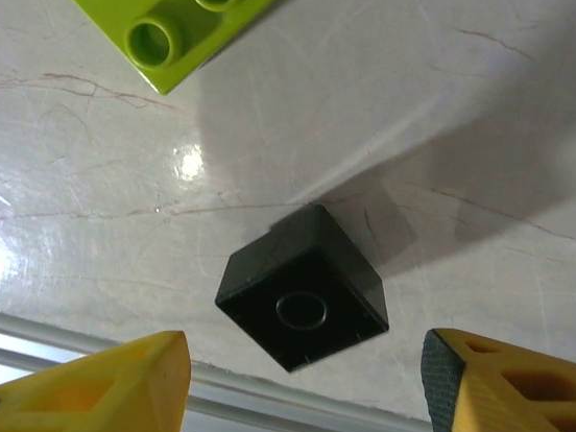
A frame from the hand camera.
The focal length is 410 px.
Along the approach direction, how far is the lime-green lego past the fingertips? 0.010 m.
Up-down offset from the TCP line to the lime-green lego, per the wrist camera? 0.071 m up.
what sideways move puts the gripper in line with the lime-green lego? 0.024 m to the left.
